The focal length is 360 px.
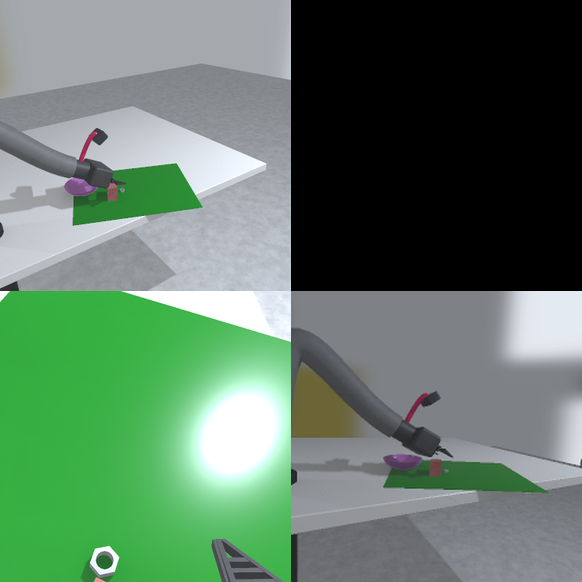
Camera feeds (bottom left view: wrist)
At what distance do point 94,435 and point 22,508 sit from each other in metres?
0.062

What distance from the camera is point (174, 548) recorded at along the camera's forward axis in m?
0.195

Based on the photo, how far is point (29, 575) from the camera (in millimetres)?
175

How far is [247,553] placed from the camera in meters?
0.200

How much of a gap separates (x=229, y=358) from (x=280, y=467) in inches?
3.81

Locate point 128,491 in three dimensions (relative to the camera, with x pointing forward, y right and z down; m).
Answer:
(0.209, -0.010, 0.032)

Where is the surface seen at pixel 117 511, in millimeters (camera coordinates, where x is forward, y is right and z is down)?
(201, -16, 42)

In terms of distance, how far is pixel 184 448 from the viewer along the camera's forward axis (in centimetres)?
23.2

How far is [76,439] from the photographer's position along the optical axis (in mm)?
223

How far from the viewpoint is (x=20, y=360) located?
0.252m

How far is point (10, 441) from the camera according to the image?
0.214 m

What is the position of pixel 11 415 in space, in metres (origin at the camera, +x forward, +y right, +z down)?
(0.225, -0.085, -0.014)

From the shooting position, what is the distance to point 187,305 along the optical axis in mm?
318

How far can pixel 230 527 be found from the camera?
0.678 feet
